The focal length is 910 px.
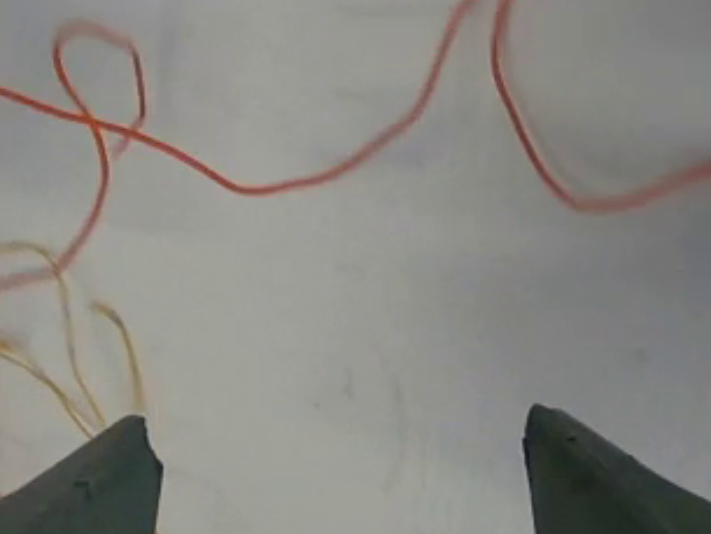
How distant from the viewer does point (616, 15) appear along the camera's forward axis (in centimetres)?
22.8

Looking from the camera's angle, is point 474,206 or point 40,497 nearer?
point 40,497

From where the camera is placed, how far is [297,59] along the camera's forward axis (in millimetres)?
273

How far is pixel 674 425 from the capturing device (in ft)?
0.740

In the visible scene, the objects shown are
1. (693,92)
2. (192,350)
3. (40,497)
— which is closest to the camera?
(40,497)

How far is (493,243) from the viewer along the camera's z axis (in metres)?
0.246

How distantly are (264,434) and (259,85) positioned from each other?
10.9 cm

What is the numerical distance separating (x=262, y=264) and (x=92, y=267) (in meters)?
0.073

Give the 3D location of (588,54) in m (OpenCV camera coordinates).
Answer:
(0.058, -0.053, 0.232)

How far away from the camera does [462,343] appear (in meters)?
0.251

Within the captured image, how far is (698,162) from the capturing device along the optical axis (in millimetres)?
221

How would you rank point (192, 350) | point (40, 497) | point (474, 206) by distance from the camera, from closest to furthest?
point (40, 497), point (474, 206), point (192, 350)

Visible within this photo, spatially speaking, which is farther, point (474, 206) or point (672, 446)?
point (474, 206)

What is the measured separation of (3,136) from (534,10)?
7.98 inches

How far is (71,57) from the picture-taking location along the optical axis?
31.7 centimetres

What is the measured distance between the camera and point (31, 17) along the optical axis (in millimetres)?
325

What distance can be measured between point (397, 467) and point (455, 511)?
0.021 metres

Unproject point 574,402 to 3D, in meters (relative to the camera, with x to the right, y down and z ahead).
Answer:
(0.057, 0.036, 0.237)

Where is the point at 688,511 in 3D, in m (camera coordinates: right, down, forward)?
(0.036, 0.026, 0.096)

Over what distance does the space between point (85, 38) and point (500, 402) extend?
18.7cm

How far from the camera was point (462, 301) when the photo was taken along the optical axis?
0.250 meters

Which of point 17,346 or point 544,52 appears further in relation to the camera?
point 17,346

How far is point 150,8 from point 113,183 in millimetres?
59
